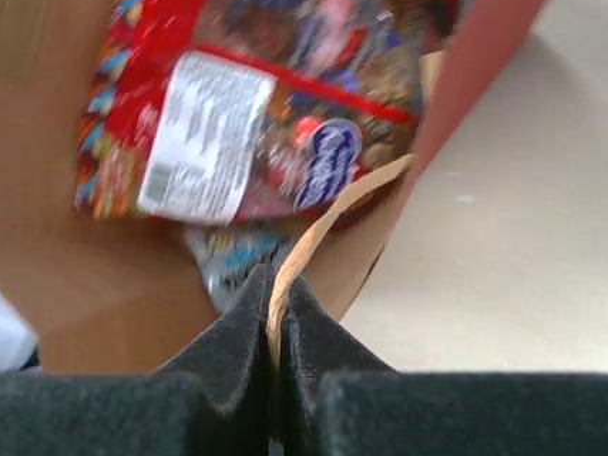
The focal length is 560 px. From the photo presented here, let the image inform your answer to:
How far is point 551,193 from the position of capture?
16.29 inches

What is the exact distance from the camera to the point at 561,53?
410 mm

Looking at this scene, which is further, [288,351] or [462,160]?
[462,160]

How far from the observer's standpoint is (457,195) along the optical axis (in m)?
0.446

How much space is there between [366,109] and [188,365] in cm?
24.1

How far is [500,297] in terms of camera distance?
1.414ft

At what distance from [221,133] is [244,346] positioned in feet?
0.677

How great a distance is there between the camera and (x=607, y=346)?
0.397 meters

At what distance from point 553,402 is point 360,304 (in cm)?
45.5

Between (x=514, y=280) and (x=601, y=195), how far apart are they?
0.277 ft

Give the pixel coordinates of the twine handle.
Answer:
[309, 242]

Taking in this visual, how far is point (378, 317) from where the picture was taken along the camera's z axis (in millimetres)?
477

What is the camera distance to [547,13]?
1.357 ft

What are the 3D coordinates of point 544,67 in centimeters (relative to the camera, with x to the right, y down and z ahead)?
(17.8, -11.9, 41.6)

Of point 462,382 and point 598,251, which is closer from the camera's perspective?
point 462,382

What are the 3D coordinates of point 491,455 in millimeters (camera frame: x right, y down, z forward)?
(11, 13, 32)

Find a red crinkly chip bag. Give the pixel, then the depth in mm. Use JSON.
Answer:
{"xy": [242, 91], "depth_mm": 282}

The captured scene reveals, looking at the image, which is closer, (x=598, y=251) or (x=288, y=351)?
(x=288, y=351)

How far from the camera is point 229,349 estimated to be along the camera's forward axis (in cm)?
8.8
